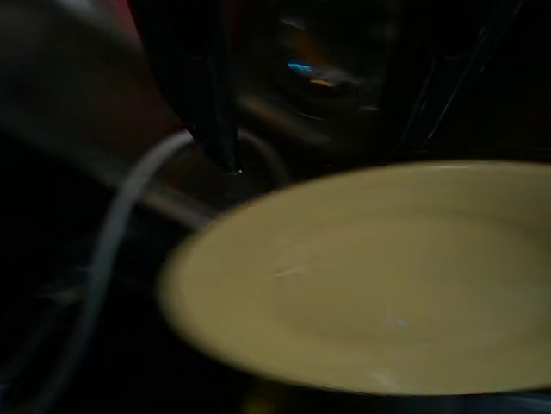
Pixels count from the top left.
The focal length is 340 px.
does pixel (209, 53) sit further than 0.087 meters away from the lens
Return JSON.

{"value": false}

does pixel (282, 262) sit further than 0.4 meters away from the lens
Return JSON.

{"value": false}

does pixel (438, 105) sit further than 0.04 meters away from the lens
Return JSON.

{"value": true}

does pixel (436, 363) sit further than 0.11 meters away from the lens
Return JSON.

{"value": true}

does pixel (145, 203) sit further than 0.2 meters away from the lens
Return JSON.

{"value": true}

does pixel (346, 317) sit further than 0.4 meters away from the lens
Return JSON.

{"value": false}

